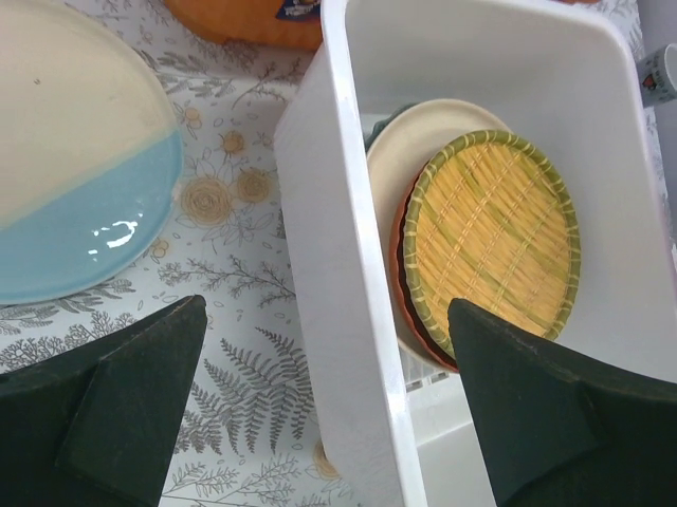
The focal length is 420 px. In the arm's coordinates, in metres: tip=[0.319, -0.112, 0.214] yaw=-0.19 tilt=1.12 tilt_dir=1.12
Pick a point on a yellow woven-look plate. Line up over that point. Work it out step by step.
Yellow woven-look plate: pixel (492, 240)
Spot straight below the gripper: (209, 318)
Error right in the image ≈ 0.187 m
Error up in the image ≈ 0.060 m
Image right, in the arm's axes = (cos(yaw), sin(yaw)) = (cos(-0.19), sin(-0.19)) = (0.982, -0.189)
Image up, in the arm's axes = (-sin(yaw), cos(yaw)) = (0.189, 0.982)
Move = error right × image right + error up × image up = 0.187 × (0.982, -0.189) + 0.060 × (0.189, 0.982) = (0.195, 0.024) m
Target = tip + move = (0.319, -0.112) + (0.195, 0.024) = (0.514, -0.088) m
Length of the move = √(0.195² + 0.024²) = 0.196 m
Lined up to begin with (within 0.02 m)? 0.196 ≥ 0.02, so no
